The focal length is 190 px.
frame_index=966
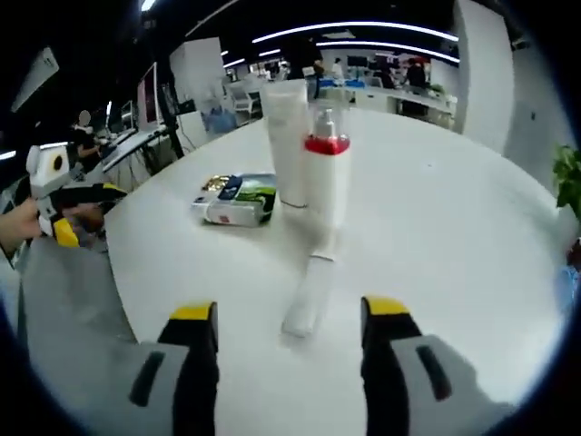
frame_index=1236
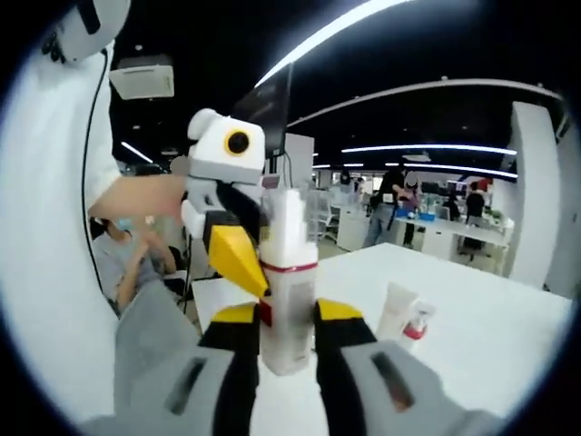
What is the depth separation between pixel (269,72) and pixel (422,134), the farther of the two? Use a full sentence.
From the viewpoint, pixel (422,134) is farther than pixel (269,72) by approximately 4.7 feet.
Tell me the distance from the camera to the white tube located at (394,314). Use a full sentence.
The white tube located at (394,314) sits 0.8 feet from the camera.
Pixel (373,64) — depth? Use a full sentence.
From the viewpoint of this photo, pixel (373,64) is 5.7 feet away.
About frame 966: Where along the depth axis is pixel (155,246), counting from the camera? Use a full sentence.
The range from the camera to pixel (155,246) is 0.9 feet.
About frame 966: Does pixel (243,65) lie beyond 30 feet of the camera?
no
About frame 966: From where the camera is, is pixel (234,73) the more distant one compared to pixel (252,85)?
yes
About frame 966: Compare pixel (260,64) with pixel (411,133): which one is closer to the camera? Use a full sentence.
Comparing how far pixel (260,64) and pixel (411,133) are from the camera, the nearer is pixel (411,133).
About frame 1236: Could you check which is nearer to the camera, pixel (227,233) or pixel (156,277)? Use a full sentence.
Comparing pixel (227,233) with pixel (156,277), the nearer to the camera is pixel (227,233).
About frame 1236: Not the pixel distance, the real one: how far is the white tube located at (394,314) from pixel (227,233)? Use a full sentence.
The straight-line distance between the white tube located at (394,314) and pixel (227,233) is 1.0 feet.
